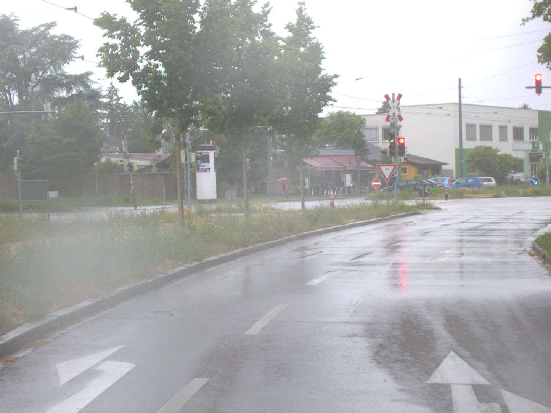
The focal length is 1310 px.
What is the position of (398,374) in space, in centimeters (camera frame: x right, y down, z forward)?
(99, 135, 1059)

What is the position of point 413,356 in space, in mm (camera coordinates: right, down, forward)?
(1251, 1347, 11837)

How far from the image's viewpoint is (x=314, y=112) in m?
40.5

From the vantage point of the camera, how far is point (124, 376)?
10492mm

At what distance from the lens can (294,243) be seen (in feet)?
103

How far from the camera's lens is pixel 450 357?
11.8m

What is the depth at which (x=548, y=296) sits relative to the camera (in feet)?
57.8

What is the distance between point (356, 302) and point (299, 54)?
78.9 feet

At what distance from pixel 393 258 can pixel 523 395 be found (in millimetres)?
43577

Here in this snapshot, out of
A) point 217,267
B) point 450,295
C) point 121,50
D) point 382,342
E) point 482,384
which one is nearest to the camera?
point 482,384

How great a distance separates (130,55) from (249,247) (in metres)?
4.69

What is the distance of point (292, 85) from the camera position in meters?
32.8

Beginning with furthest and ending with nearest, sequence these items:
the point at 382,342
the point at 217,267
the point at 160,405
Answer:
the point at 217,267, the point at 382,342, the point at 160,405

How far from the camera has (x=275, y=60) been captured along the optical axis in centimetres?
3224

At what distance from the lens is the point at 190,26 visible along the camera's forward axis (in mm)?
25764

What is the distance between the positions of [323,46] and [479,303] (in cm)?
2389

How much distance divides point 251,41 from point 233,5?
0.82 meters

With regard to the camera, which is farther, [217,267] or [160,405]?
[217,267]

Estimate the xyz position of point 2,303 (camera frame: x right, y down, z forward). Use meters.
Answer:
(-2.64, 0.94, 12.61)

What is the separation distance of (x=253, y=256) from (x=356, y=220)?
16835mm

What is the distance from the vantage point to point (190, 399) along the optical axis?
933cm

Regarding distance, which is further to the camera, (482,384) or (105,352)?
(105,352)

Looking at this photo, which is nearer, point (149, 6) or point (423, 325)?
point (423, 325)
